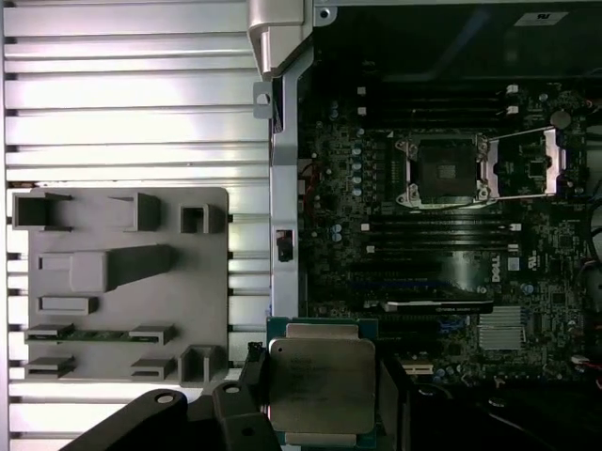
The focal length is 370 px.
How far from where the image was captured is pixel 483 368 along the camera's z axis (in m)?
0.38

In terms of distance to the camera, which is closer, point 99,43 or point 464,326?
point 464,326

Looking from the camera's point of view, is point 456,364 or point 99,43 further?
point 99,43

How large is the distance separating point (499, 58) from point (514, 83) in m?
0.06

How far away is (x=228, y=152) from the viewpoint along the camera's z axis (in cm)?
40.1

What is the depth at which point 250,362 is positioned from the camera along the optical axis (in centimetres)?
13.7

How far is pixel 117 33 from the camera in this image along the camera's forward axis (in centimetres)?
40.4

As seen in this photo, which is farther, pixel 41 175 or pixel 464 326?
pixel 41 175

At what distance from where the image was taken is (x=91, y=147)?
40.7 centimetres

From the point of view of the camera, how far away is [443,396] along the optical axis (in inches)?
4.35

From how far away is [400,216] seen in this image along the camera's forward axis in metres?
0.38

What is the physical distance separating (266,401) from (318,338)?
0.03m

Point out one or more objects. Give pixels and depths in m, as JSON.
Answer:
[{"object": "socket", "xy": [444, 169], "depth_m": 0.375}, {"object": "chip", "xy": [320, 385], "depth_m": 0.143}]

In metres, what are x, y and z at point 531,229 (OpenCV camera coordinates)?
(0.237, -0.003, 0.376)

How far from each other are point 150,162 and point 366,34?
25.9 centimetres

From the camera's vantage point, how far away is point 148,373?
1.248 feet

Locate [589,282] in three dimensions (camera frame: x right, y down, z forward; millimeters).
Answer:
(296, 51, 376)

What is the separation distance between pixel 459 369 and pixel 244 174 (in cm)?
30.2
